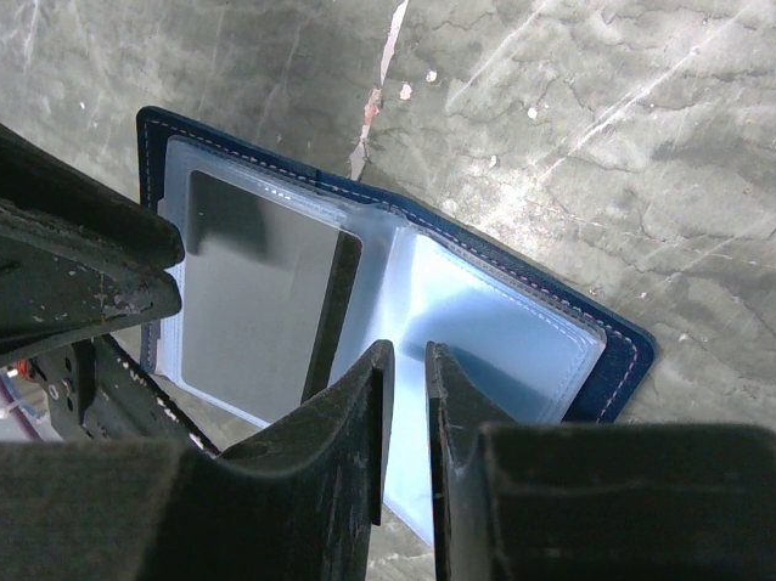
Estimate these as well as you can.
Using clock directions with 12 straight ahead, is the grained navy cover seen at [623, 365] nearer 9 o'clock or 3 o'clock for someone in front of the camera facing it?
9 o'clock

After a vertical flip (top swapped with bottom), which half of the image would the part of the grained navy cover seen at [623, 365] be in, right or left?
right

